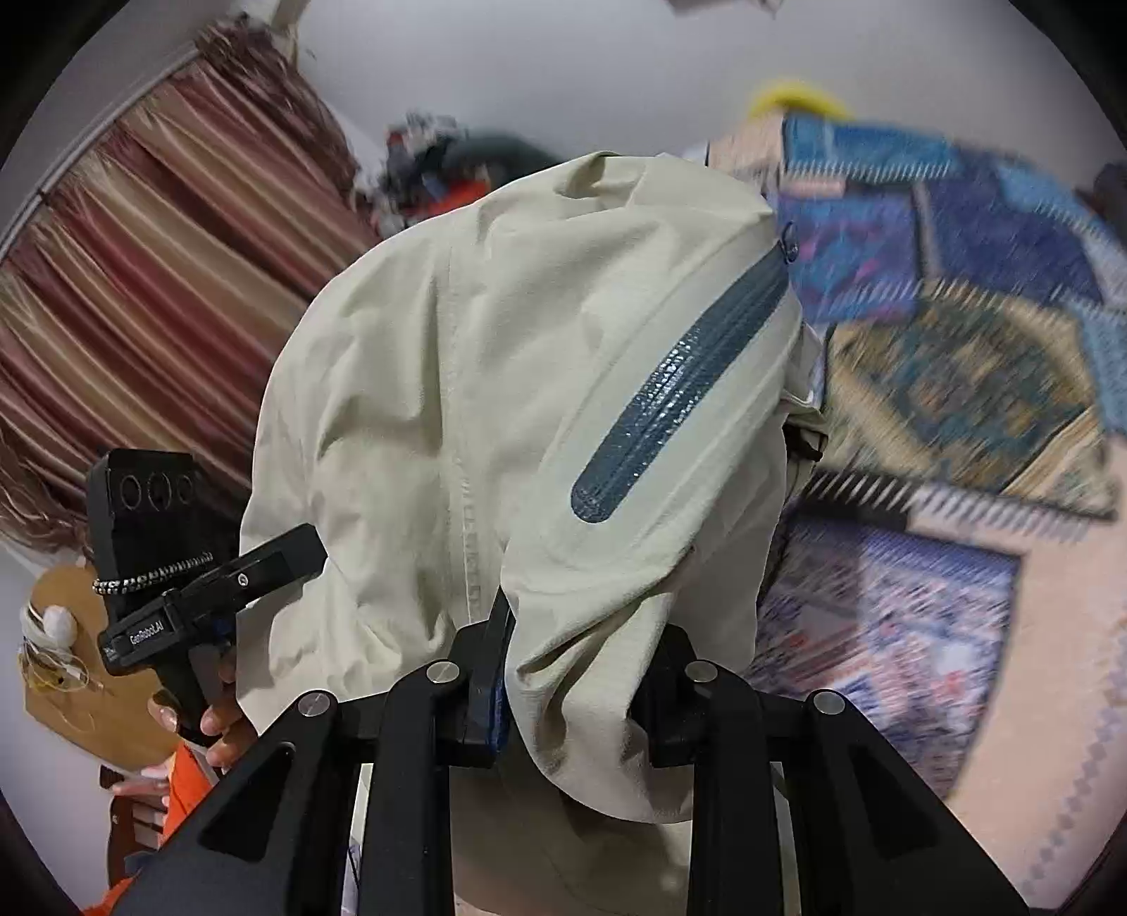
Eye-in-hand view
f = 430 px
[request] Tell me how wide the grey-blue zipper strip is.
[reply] My estimate is 1.2 cm.
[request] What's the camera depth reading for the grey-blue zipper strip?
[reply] The camera is 9.0 cm from the grey-blue zipper strip.
